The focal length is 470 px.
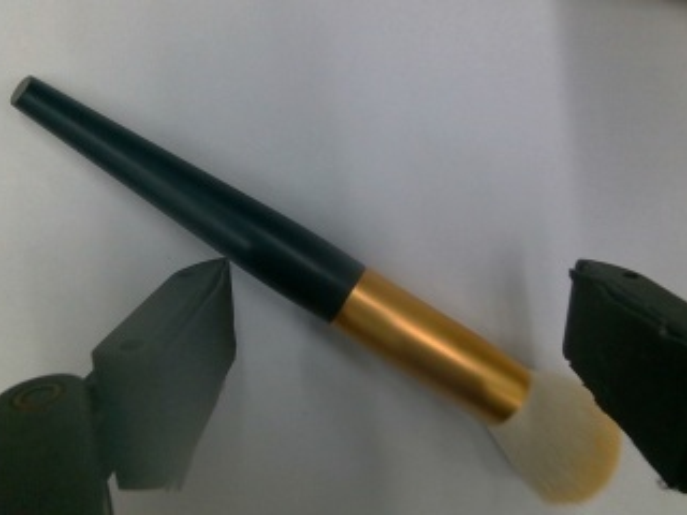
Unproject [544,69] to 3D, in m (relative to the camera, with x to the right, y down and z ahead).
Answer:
(0.052, -0.048, 0.118)

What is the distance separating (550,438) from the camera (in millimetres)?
93

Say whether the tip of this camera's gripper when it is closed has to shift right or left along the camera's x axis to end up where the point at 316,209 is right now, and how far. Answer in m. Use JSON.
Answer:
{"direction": "left", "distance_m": 0.019}

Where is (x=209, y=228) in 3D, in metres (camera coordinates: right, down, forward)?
(-0.032, -0.007, 0.111)

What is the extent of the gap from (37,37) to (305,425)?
0.399ft

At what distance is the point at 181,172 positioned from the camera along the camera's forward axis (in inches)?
4.37

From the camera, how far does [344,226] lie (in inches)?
4.80

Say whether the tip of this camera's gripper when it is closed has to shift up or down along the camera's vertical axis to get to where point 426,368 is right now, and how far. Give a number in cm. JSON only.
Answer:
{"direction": "down", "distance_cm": 2.0}

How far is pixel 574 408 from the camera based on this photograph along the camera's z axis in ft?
0.30

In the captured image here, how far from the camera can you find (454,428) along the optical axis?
12.6cm

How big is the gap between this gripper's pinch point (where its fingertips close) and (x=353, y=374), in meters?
0.03

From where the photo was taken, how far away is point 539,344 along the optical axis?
0.407 ft

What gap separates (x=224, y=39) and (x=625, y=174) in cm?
11.0

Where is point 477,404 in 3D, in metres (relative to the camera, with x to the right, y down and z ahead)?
(0.031, 0.034, 0.108)

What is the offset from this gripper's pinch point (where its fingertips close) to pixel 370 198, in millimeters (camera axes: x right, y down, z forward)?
(-5, -22, 9)

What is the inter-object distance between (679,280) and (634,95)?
0.05m

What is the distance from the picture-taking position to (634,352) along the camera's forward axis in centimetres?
7.1

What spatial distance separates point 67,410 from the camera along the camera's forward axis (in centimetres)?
5.6

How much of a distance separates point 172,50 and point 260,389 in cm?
9.1

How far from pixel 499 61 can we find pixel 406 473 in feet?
0.37

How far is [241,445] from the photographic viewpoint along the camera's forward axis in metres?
0.13
